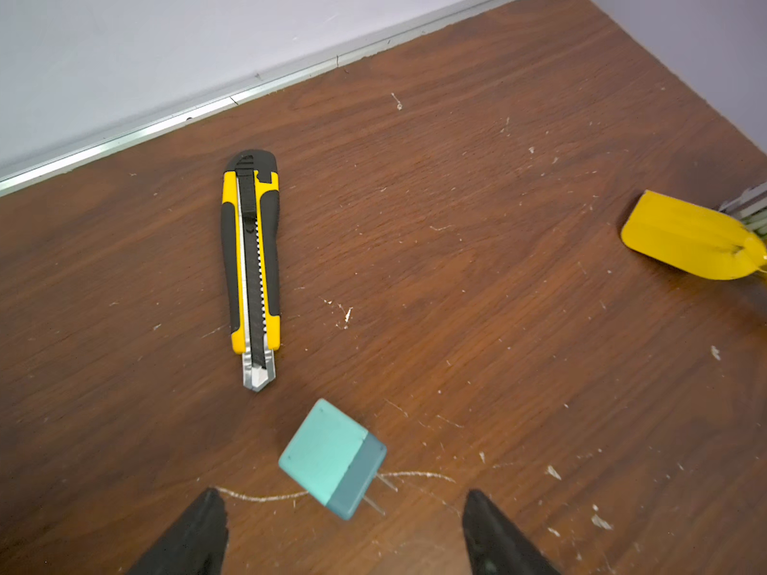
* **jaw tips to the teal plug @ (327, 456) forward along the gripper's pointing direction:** 2.2 in.
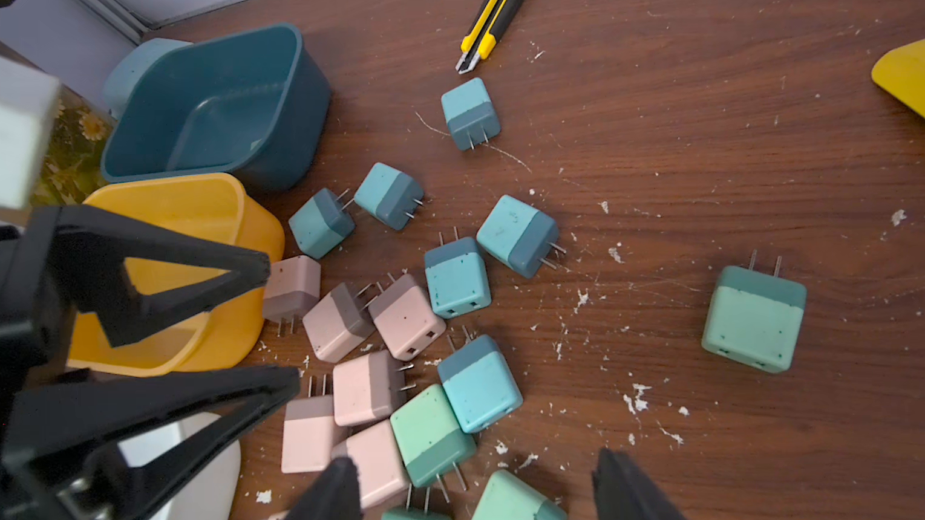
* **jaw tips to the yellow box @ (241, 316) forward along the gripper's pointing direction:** 8.7 in.
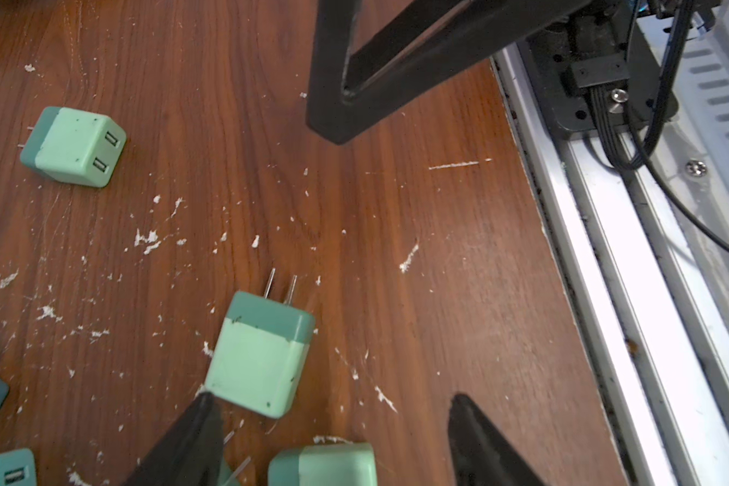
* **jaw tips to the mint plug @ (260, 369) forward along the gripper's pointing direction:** 2.1 in.
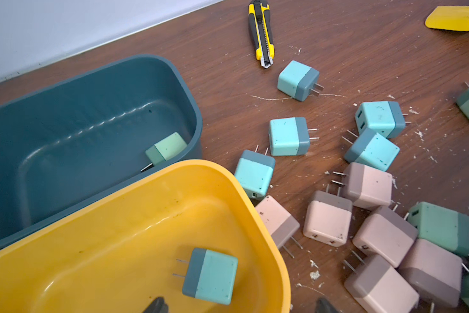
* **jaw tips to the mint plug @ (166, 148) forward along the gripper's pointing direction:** 7.2 in.
